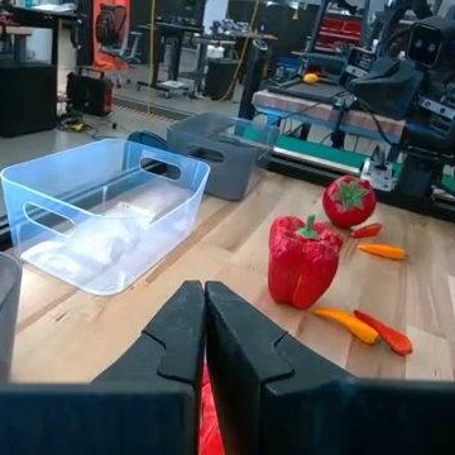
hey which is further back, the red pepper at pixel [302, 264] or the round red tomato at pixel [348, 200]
the round red tomato
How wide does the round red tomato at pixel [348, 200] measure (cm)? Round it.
approximately 6 cm
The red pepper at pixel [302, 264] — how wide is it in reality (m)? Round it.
approximately 0.06 m
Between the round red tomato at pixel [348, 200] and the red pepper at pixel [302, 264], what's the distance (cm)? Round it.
approximately 23 cm
